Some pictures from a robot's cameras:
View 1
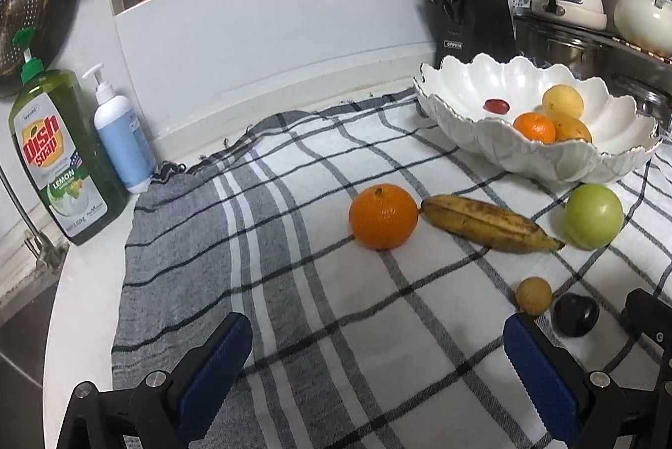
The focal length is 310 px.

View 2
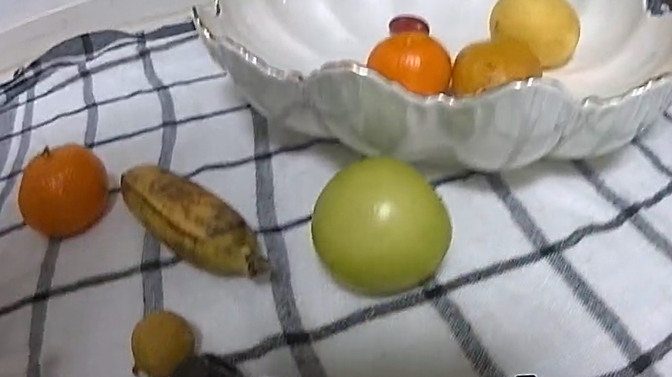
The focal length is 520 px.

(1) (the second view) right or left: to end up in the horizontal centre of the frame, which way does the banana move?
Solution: right
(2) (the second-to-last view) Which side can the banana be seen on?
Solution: right
